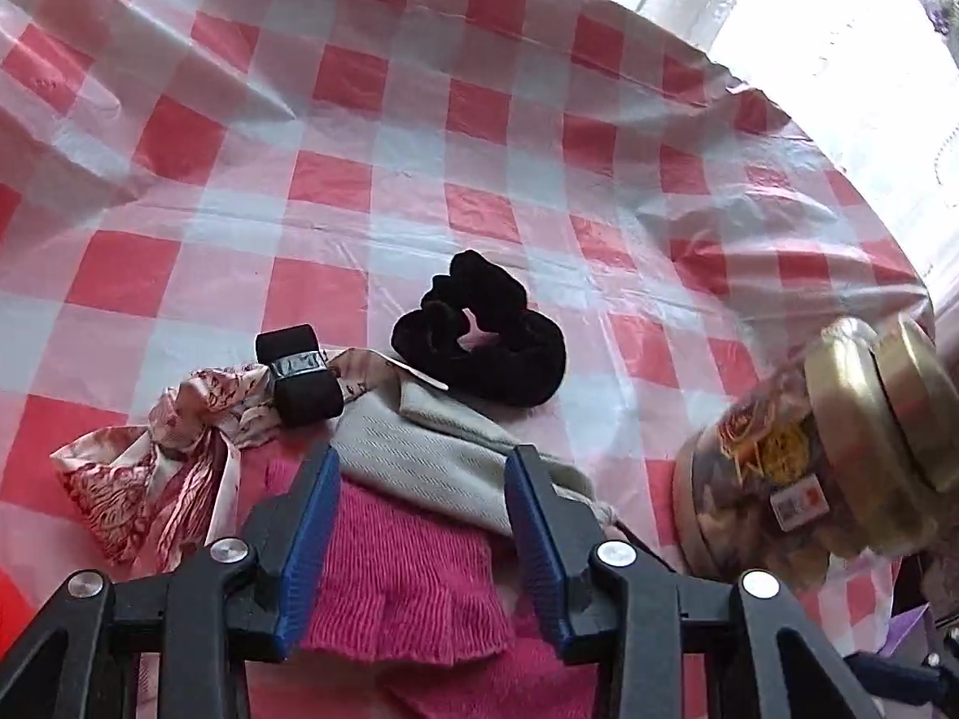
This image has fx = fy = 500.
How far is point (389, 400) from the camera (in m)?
0.23
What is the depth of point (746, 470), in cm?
21.2
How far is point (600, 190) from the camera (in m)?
0.43
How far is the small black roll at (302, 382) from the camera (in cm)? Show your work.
Physical span ~ 4.7 cm
Edges: (283, 329), (317, 423)
Span in pixels = sqrt((317 - 283)**2 + (423 - 329)**2) = 100 px
Depth = focal length * physical span / span in pixels = 500 * 4.7 / 100 = 23.5 cm
